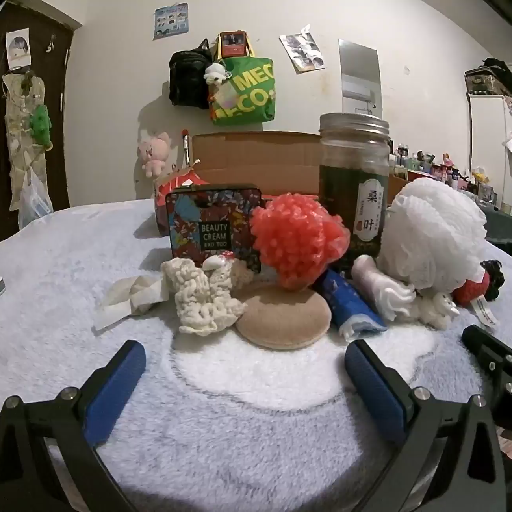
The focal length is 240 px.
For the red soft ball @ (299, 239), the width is four centimetres.
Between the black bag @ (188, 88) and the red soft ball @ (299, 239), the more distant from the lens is the black bag.
